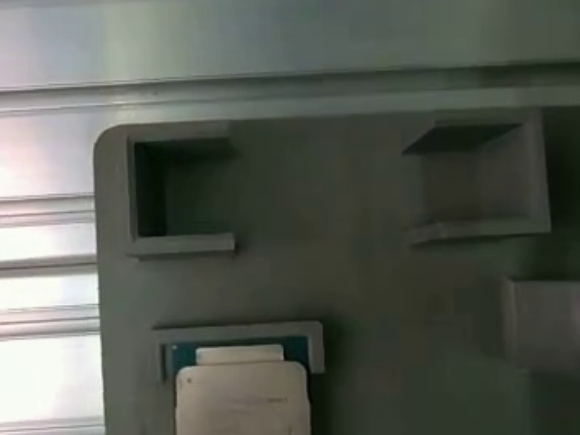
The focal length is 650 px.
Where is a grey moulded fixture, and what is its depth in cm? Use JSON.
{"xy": [482, 161], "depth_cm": 22.1}
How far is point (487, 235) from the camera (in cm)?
19.7
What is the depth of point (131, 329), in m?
0.224
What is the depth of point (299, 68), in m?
0.236
